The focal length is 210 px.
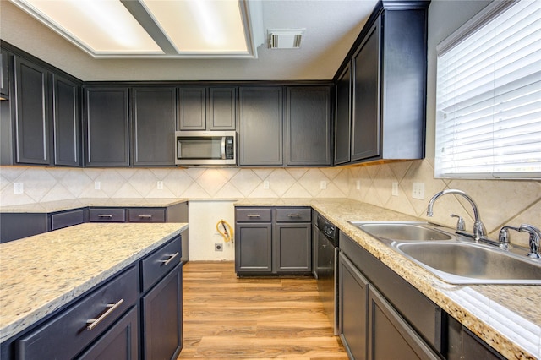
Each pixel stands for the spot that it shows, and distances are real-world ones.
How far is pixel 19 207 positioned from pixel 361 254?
3.18 meters

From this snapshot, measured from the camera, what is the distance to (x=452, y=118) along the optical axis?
1281mm

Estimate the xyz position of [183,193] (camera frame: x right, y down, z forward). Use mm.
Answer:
(-1214, 195, 3008)

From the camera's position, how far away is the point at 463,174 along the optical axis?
1.20 meters

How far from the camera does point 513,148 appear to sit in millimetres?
954

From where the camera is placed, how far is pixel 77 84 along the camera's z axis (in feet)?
8.50

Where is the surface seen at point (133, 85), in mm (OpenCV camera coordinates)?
(-1690, -1160, 2641)

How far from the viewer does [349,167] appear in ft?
9.51

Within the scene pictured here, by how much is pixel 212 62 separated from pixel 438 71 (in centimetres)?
188

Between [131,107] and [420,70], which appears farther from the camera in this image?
[131,107]

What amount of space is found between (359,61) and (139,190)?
10.0ft

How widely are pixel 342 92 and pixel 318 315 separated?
2178mm

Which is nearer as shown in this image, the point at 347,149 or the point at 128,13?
the point at 128,13

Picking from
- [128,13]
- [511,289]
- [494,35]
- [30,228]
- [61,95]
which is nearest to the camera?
[511,289]

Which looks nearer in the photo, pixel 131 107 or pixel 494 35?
pixel 494 35

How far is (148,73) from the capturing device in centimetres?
242

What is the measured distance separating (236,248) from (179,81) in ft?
6.94

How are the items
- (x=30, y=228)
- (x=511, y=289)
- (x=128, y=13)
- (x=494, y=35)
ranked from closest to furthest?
(x=511, y=289) → (x=494, y=35) → (x=128, y=13) → (x=30, y=228)

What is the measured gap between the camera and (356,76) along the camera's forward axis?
6.11ft

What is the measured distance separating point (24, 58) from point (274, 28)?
7.92 feet

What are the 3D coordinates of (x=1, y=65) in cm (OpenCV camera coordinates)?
(-238, -101, 189)

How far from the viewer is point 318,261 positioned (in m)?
2.07

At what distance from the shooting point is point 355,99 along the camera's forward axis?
1.90 m
